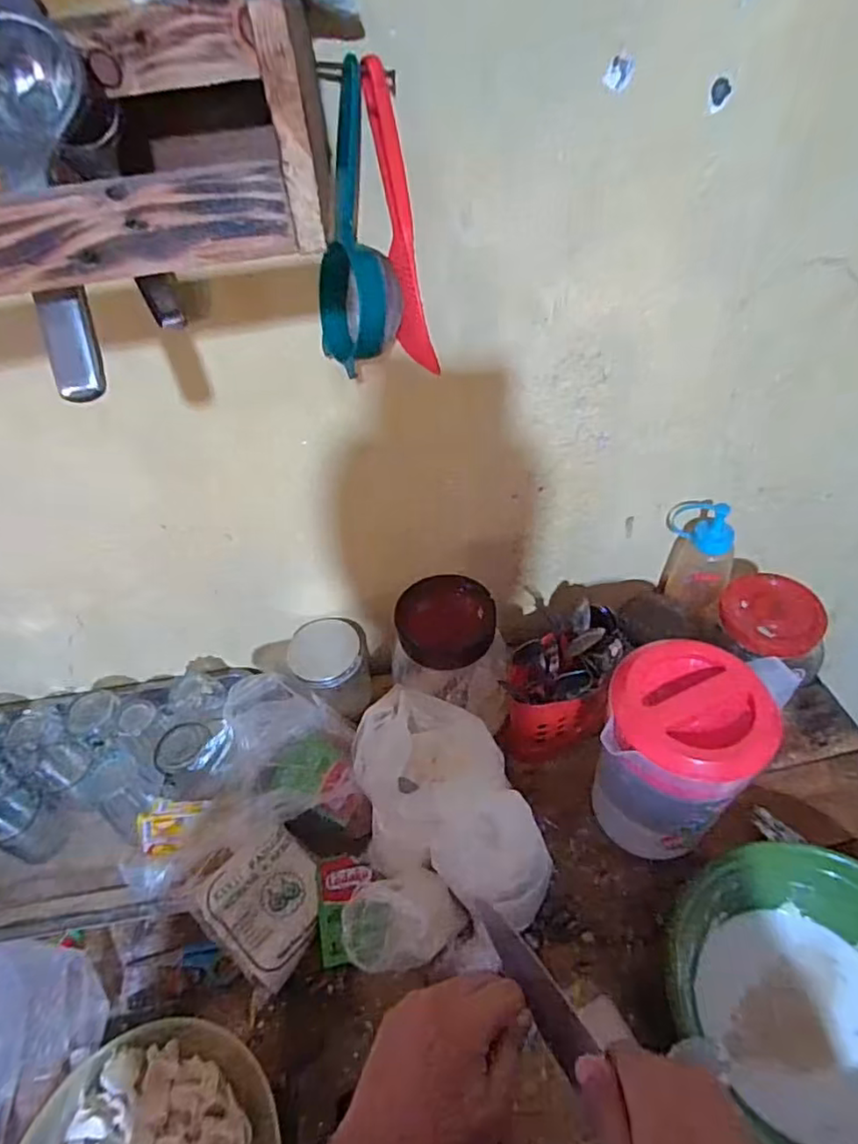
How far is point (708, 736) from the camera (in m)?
0.515
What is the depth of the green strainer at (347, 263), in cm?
42.1
